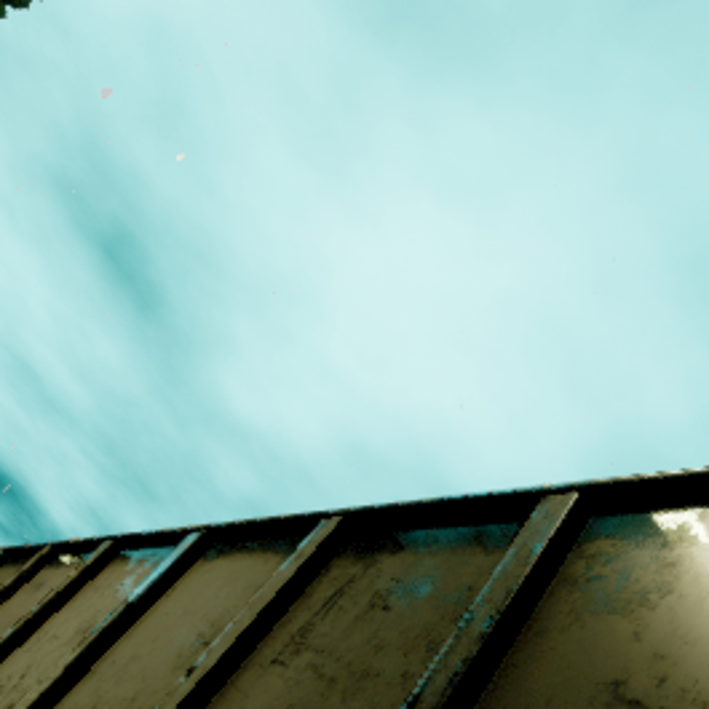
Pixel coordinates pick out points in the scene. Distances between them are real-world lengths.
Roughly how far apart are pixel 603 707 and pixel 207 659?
1.58 m

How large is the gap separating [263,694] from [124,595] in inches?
75.2

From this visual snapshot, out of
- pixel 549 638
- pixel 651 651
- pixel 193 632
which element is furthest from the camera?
pixel 193 632

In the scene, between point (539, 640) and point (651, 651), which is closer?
point (651, 651)

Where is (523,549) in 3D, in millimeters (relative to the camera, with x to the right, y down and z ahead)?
(464, 536, 2325)

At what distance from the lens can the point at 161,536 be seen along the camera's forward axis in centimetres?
462

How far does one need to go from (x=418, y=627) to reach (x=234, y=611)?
113cm

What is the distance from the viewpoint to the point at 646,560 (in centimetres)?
210

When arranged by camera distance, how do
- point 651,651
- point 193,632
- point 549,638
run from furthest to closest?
point 193,632 → point 549,638 → point 651,651

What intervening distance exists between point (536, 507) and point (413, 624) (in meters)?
0.50

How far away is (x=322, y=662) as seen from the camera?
263 centimetres

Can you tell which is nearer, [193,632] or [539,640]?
[539,640]

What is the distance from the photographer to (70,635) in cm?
434

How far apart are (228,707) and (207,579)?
1149 mm

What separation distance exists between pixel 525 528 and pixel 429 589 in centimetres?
39

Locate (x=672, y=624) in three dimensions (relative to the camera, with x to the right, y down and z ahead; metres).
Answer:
(0.70, 0.60, 1.85)

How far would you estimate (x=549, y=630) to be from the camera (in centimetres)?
210

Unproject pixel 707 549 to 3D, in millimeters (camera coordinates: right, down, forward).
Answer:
(838, 465, 1991)

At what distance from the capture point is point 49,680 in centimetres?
370

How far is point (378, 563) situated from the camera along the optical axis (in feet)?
9.76

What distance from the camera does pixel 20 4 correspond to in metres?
19.3

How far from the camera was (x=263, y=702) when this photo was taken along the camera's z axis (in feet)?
8.66
